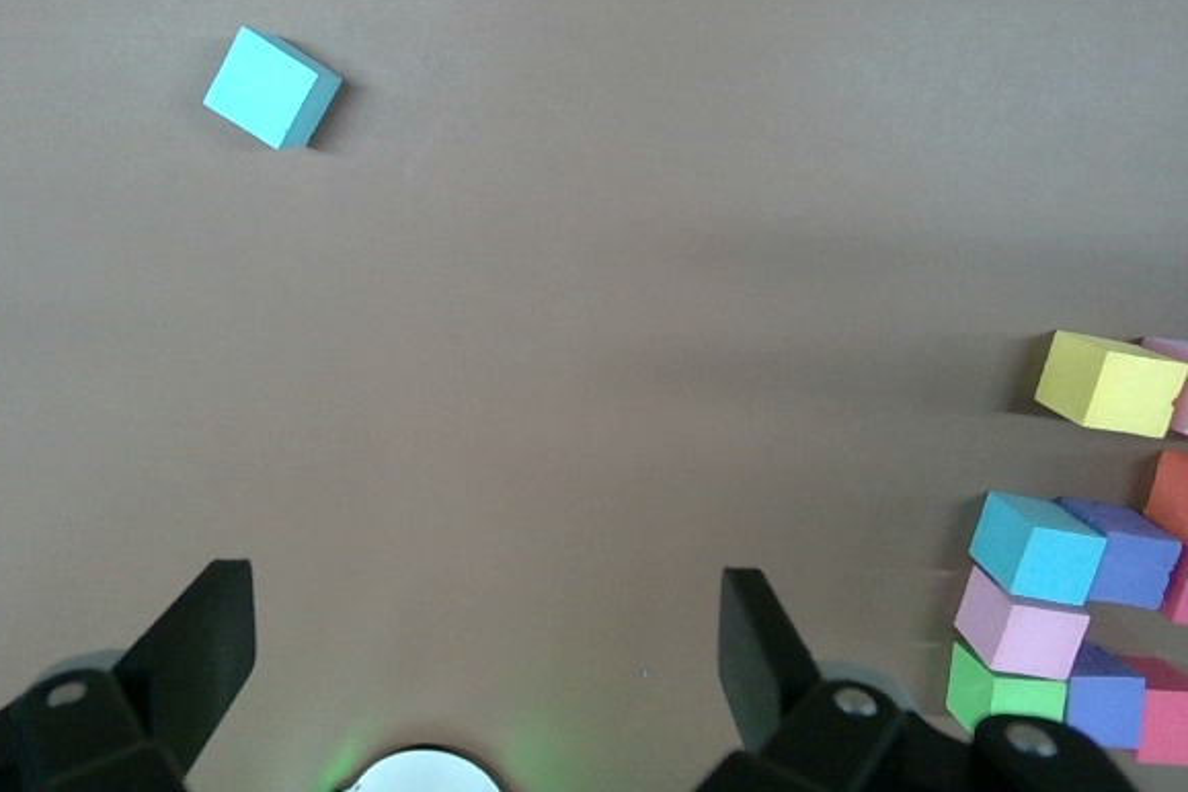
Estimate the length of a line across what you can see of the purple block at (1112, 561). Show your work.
Real span ≈ 8.0 cm
Endpoints: (1106, 602), (1122, 507)
Span in pixels = √((1122 - 1106)² + (602 - 507)²) = 96 px
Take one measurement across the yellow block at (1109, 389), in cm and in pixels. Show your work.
Real span ≈ 6.4 cm
Endpoints: (1098, 428), (1124, 344)
Span in pixels = √((1124 - 1098)² + (428 - 344)²) = 88 px
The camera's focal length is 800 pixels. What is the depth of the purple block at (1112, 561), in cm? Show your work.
Depth = focal length · real span / span in pixels = 800 · 8.0 / 96 = 66.7 cm
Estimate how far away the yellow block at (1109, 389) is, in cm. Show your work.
Depth = focal length · real span / span in pixels = 800 · 6.4 / 88 = 58.2 cm
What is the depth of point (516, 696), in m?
0.705
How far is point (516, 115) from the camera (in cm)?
59.3
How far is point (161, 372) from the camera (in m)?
0.641
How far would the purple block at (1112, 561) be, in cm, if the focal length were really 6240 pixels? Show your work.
Depth = focal length · real span / span in pixels = 6240 · 8.0 / 96 = 520.0 cm
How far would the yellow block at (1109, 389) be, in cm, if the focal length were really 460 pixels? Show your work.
Depth = focal length · real span / span in pixels = 460 · 6.4 / 88 = 33.5 cm
